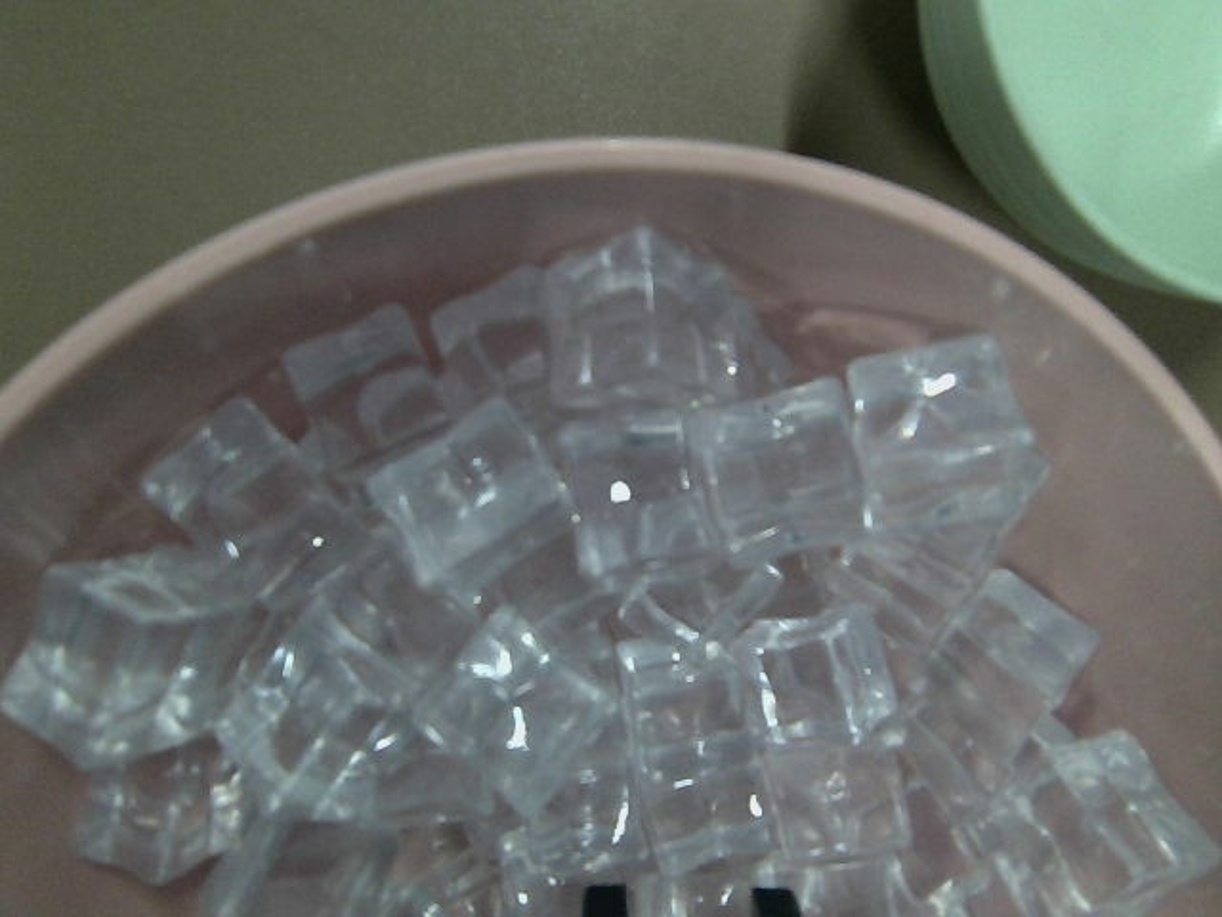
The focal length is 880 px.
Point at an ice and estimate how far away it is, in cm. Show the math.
Location: (774, 457)
Edge pixels: (762, 401), (793, 550)
Span in pixels = sqrt((793 - 762)^2 + (550 - 401)^2) = 152 px
Physical span: about 2.5 cm
Distance = focal length * physical span / span in pixels = 880 * 2.5 / 152 = 14.5 cm
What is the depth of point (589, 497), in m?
0.137
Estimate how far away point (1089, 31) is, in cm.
20.8
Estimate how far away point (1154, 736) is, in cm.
14.7
